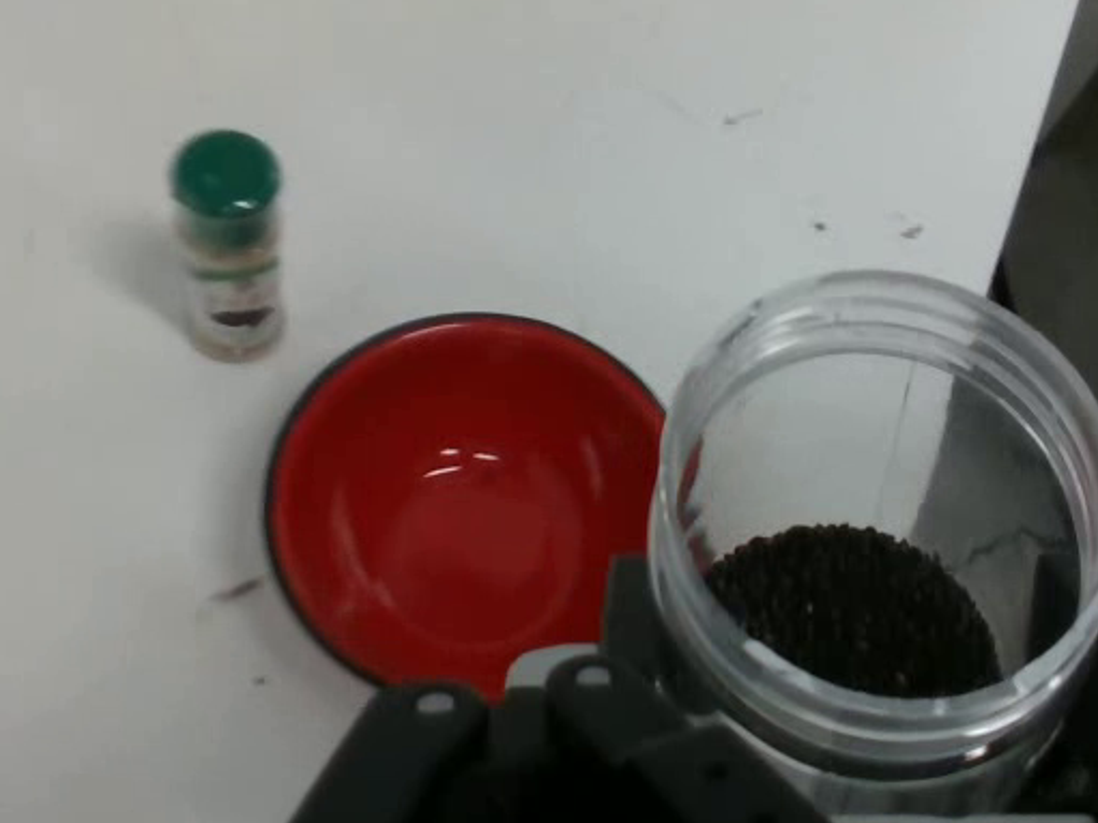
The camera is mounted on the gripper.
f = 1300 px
Input: Ignore everything else; how wide is the bottle? In inches, please. Return JSON.
Output: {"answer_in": 1.4}
Input: need distance the red bowl at (463, 503) to the bottle at (228, 243)
In inches, please. Return JSON.
Output: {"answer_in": 5.2}
Input: Range to the bottle? In inches, please. Return JSON.
Output: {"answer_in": 18.0}
